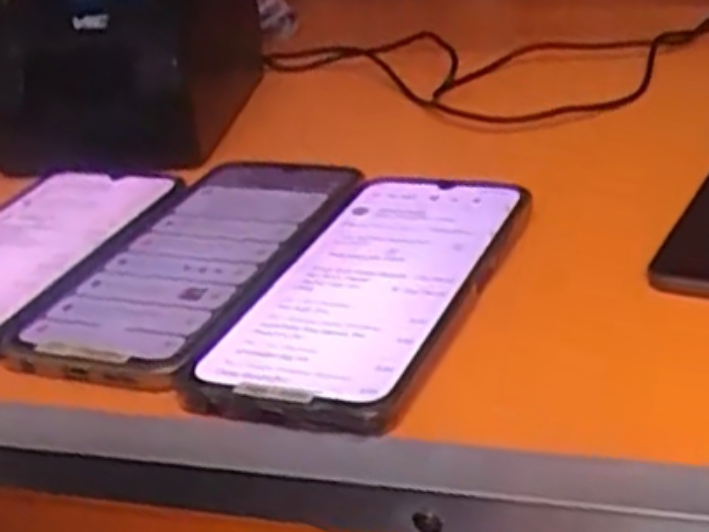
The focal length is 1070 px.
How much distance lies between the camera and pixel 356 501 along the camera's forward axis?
12.49 inches

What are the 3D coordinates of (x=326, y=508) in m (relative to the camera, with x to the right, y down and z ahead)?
(-0.008, 0.073, 0.322)

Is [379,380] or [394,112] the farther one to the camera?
[394,112]

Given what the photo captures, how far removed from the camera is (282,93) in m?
0.707

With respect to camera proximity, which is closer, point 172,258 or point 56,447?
point 56,447

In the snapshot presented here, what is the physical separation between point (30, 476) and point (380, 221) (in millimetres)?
175

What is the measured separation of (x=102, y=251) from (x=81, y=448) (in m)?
0.130

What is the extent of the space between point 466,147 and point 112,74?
0.630 ft

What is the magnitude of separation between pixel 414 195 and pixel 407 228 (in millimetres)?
34

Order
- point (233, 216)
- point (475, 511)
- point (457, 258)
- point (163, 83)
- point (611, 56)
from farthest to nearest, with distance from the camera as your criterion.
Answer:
1. point (611, 56)
2. point (163, 83)
3. point (233, 216)
4. point (457, 258)
5. point (475, 511)

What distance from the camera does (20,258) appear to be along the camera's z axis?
0.474 meters

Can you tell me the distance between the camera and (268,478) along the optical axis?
0.324 m

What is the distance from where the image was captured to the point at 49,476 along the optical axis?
0.357 meters

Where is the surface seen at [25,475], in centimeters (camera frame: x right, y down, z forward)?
(-10.8, 6.9, 36.1)

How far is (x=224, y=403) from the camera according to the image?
35.7 centimetres

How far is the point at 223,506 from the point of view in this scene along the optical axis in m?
0.337

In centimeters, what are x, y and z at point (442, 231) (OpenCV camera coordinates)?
(3.6, -1.4, 44.0)

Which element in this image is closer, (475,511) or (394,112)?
(475,511)

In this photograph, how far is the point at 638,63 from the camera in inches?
24.85

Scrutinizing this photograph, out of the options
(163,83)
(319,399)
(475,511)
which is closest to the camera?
(475,511)

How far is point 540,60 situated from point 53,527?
43.9 cm

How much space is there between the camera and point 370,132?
657 mm

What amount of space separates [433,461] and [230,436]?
6.7 centimetres
